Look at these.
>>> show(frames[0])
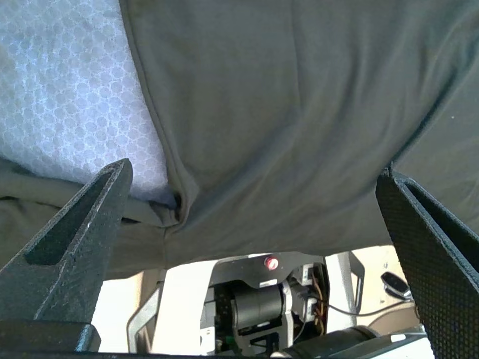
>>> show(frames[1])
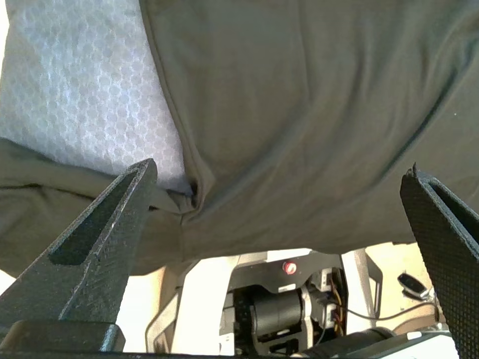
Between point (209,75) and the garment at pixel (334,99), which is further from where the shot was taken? the garment at pixel (334,99)
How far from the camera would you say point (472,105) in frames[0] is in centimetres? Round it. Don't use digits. thirty-one centimetres
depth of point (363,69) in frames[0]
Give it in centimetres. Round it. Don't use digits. twenty-five centimetres
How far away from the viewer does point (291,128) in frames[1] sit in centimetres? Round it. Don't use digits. twenty-five centimetres
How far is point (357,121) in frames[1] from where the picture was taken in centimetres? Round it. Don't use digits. twenty-seven centimetres
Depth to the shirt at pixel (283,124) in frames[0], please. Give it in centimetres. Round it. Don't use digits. twenty-four centimetres
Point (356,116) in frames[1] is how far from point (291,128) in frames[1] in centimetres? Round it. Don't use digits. six centimetres
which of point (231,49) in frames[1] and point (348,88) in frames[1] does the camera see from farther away point (348,88) in frames[1]
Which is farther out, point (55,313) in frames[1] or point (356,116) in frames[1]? point (356,116) in frames[1]
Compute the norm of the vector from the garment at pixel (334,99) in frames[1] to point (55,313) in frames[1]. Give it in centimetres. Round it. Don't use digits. twenty-four centimetres
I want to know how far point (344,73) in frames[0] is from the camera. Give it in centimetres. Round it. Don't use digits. twenty-five centimetres
